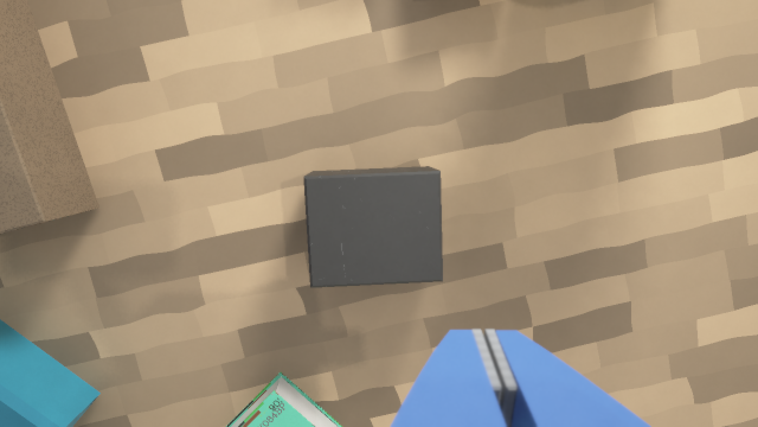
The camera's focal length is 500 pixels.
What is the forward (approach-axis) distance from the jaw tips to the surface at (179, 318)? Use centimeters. Approx. 14.0 cm
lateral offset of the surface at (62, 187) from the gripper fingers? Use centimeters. 17.0 cm to the left
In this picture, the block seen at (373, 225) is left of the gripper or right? Left
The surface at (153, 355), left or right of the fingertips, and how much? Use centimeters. 14.5 cm to the left
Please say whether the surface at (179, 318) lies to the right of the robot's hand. No
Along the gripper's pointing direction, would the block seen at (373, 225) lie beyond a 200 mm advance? No
